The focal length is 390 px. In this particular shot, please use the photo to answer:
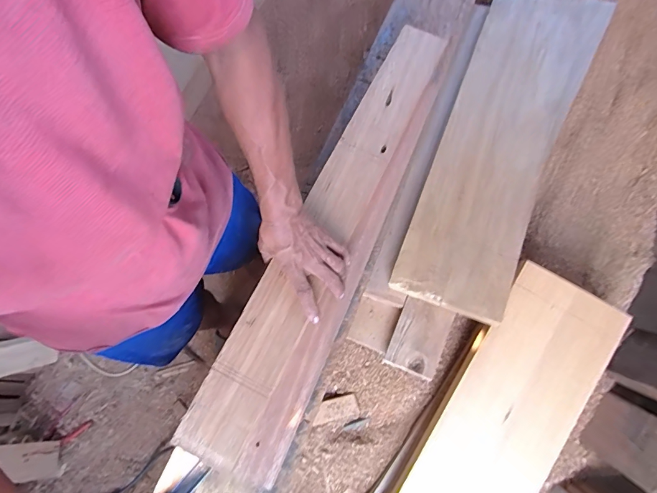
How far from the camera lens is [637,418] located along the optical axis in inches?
26.26

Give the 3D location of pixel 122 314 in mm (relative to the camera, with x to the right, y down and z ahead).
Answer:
(-282, 92, 536)

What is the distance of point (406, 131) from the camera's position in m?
0.708

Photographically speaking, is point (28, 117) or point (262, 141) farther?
point (262, 141)

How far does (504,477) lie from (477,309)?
308 millimetres

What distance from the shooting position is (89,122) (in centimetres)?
27.3

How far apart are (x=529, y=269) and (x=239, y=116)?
1.857 feet

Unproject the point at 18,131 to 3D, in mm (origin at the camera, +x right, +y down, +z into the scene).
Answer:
(-185, -69, 234)

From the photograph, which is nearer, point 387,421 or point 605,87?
point 387,421

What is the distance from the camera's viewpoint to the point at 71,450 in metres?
1.129

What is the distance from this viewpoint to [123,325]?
560 mm

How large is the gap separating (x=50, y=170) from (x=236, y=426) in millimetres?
396

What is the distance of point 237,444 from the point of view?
0.516 metres

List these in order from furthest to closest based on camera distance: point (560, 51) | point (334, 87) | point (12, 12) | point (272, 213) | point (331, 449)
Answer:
1. point (334, 87)
2. point (560, 51)
3. point (331, 449)
4. point (272, 213)
5. point (12, 12)

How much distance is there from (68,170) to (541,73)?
3.119ft

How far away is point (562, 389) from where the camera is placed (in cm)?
68.8

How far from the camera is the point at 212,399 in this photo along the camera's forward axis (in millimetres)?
537

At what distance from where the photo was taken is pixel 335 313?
610mm

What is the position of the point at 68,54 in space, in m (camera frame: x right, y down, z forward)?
(-0.153, -0.113, 0.231)

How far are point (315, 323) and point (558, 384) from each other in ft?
1.507

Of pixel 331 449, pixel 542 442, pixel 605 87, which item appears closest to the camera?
pixel 542 442

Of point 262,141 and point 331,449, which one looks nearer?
point 262,141

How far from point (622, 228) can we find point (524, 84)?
0.380 meters
